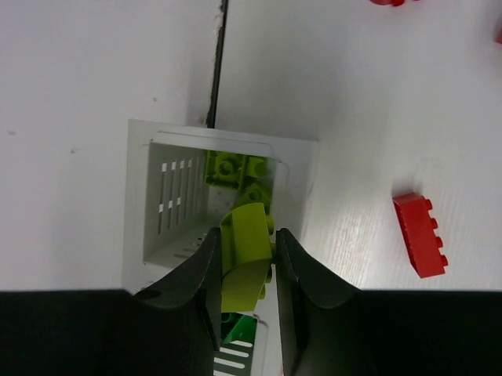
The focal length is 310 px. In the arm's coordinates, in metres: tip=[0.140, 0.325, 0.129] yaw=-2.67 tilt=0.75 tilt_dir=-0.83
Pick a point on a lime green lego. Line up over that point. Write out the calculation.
Lime green lego: at (245, 270)
Going straight down, the gripper lands at: (250, 236)
Error right in the image ≈ 0.004 m
Error up in the image ≈ -0.009 m
Image right, in the arm's axes = (cos(yaw), sin(yaw)) = (cos(-2.67), sin(-2.67)) = (-0.891, -0.454)
Image up, in the arm's axes = (-sin(yaw), cos(yaw)) = (0.454, -0.891)
Move = error right × image right + error up × image up = 0.004 × (-0.891, -0.454) + (-0.009) × (0.454, -0.891) = (-0.008, 0.006) m
Goal = tip + move = (0.140, 0.325) + (-0.008, 0.006) = (0.132, 0.331) m
Length of the move = √((-0.008)² + 0.006²) = 0.010 m
Already lined up (within 0.02 m)? 0.010 < 0.02, so yes
